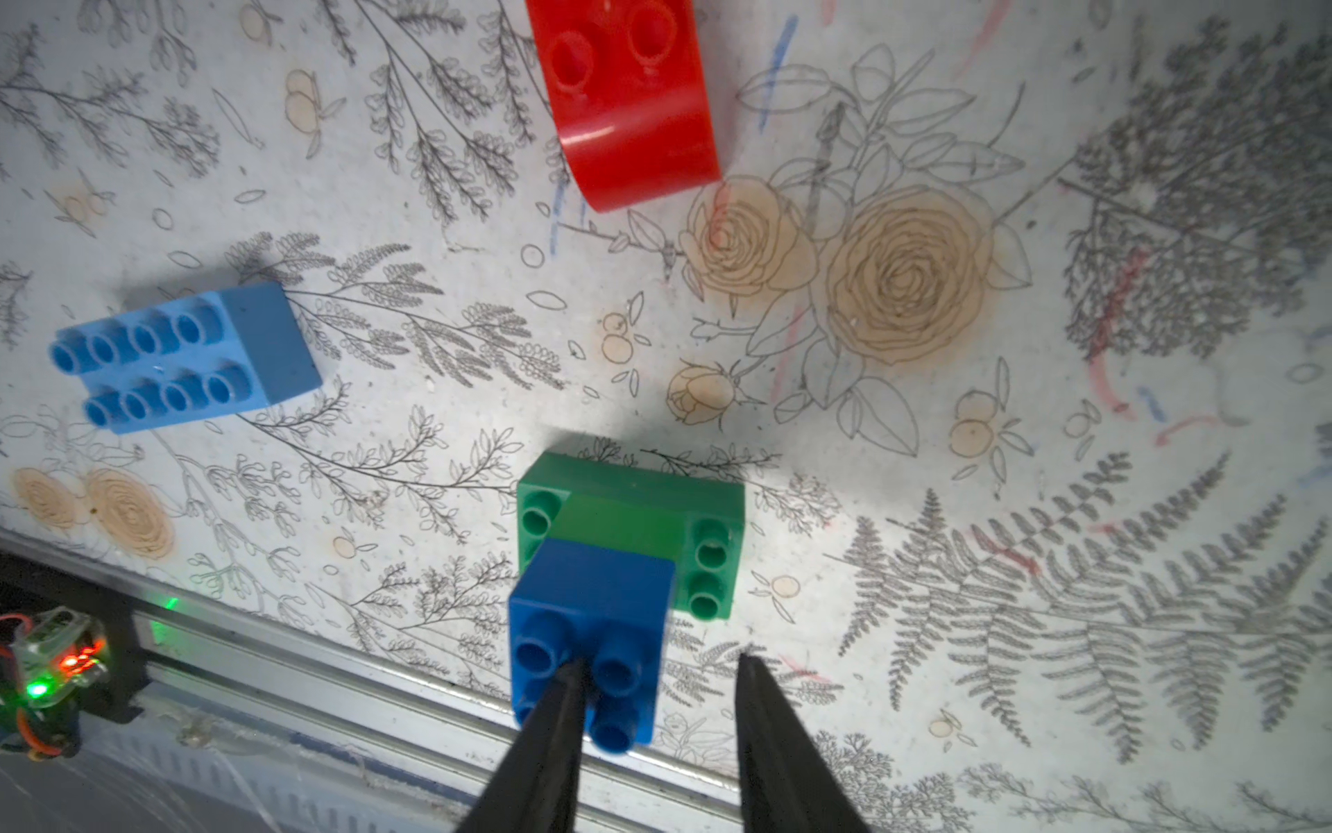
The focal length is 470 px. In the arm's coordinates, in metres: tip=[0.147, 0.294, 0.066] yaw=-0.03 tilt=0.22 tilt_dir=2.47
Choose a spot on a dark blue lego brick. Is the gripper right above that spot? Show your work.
Dark blue lego brick: at (210, 354)
Where the gripper would land: (662, 682)
Gap right in the picture ≈ -0.135 m
Gap up in the picture ≈ 0.051 m
Picture right, in the arm's axes = (cos(yaw), sin(yaw)) = (cos(-0.03), sin(-0.03)) = (1.000, -0.030)
Picture up, in the arm's axes = (-sin(yaw), cos(yaw)) = (0.030, 1.000)
Move = gap right × picture right + gap up × picture up = -0.135 × (1.000, -0.030) + 0.051 × (0.030, 1.000) = (-0.133, 0.055) m
Target = tip + move = (0.147, 0.294) + (-0.133, 0.055) = (0.014, 0.349) m
Length of the move = √((-0.133)² + 0.055²) = 0.144 m
Lined up (within 0.02 m)? 0.144 ≥ 0.02, so no
